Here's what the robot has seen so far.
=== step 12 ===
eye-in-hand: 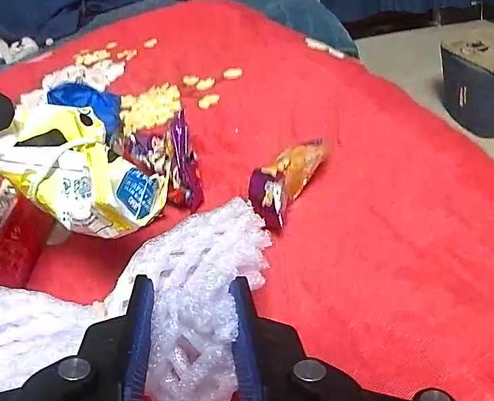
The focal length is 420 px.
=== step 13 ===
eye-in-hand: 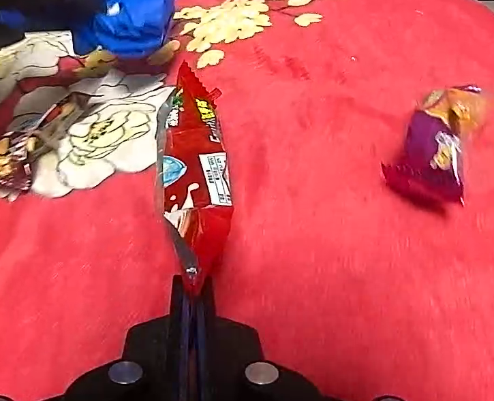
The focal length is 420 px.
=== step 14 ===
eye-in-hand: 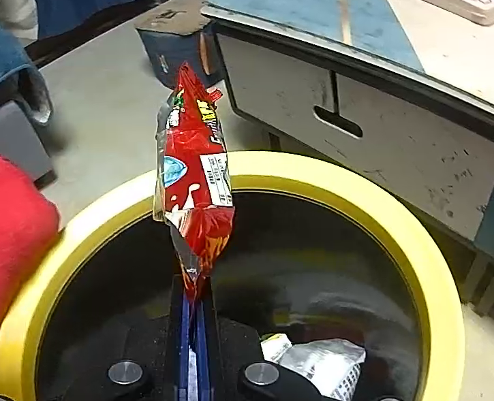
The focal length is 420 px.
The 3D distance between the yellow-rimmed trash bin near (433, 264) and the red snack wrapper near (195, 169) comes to 6.1in.
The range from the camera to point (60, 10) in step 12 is 51.8in.
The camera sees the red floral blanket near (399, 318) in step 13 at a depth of 4.4in.
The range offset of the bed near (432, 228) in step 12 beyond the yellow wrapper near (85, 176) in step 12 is 1.5in.
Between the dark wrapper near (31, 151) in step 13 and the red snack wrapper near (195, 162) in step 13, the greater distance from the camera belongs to the dark wrapper.
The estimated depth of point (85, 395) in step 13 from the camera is 2.8in.
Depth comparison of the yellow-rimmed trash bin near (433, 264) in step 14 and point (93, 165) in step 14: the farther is point (93, 165) in step 14.
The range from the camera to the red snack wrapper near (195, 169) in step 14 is 5.2in.
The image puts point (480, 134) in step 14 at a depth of 18.3in.
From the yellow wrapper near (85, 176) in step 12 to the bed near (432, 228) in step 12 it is 6.6in.
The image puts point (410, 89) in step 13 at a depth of 7.4in.
